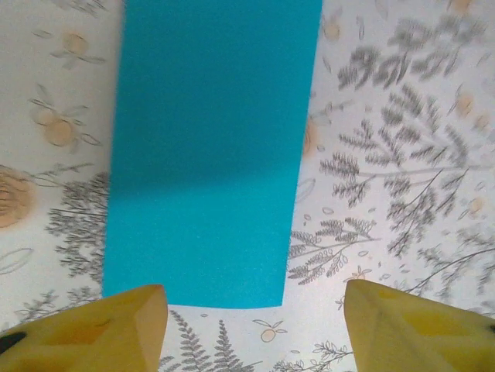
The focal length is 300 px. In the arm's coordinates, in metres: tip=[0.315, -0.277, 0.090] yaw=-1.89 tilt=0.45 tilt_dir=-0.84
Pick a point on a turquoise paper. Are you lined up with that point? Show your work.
Turquoise paper: at (215, 71)
Spot straight below the gripper: (223, 241)
Gap right in the picture ≈ -0.002 m
Gap up in the picture ≈ 0.090 m
Picture right, in the arm's axes = (cos(yaw), sin(yaw)) = (cos(-1.89), sin(-1.89)) = (-0.314, -0.949)
Picture up, in the arm's axes = (-sin(yaw), cos(yaw)) = (0.949, -0.314)
Move = gap right × picture right + gap up × picture up = -0.002 × (-0.314, -0.949) + 0.090 × (0.949, -0.314) = (0.086, -0.026) m
Target = tip + move = (0.315, -0.277) + (0.086, -0.026) = (0.401, -0.303) m
Length of the move = √(0.086² + (-0.026)²) = 0.090 m
Lined up (within 0.02 m)? 0.090 ≥ 0.02, so no
